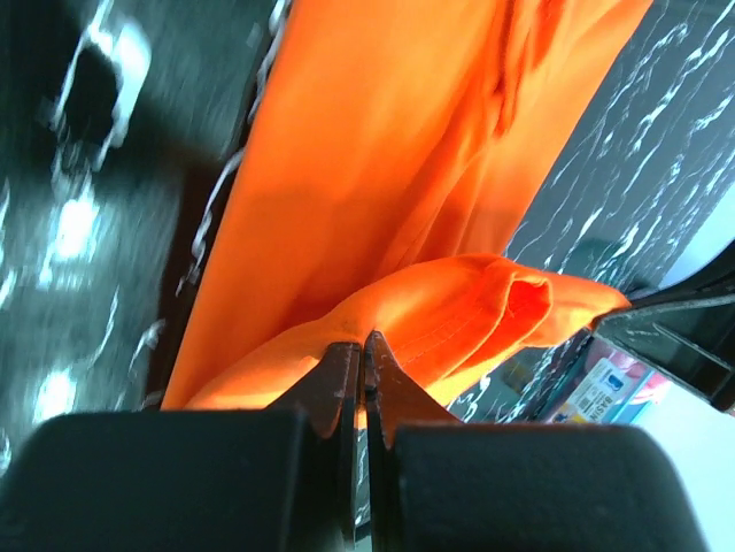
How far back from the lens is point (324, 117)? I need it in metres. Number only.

0.165

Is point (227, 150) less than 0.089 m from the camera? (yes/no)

No.

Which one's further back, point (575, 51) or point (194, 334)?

point (575, 51)

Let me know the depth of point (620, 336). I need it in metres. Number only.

0.260

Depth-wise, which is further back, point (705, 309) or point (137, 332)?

point (705, 309)

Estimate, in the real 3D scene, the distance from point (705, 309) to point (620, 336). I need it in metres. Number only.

0.050

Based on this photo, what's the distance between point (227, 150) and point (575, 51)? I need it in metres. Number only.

0.183

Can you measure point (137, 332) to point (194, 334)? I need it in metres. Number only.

0.022

